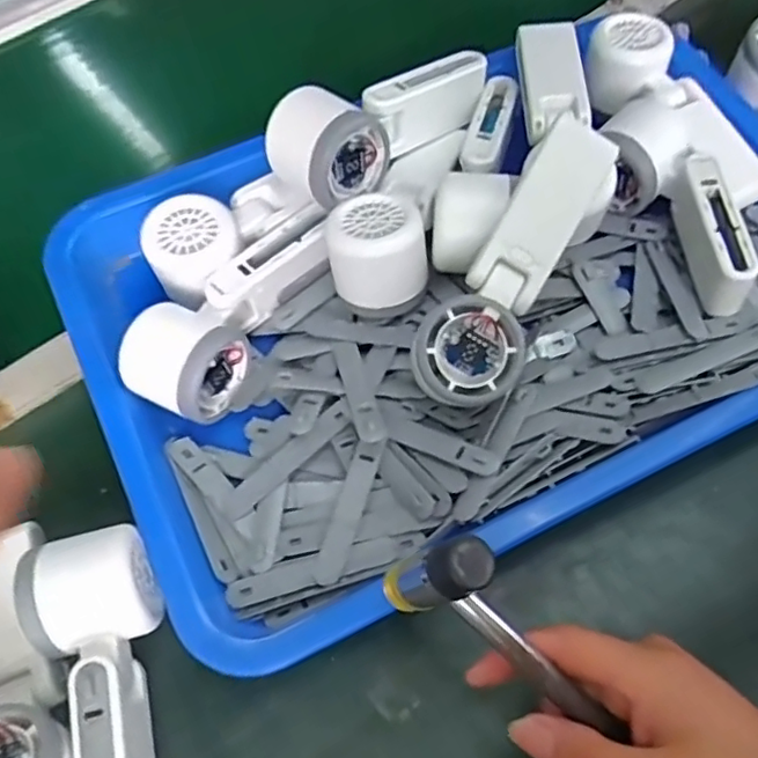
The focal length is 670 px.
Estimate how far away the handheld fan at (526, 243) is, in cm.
36.6
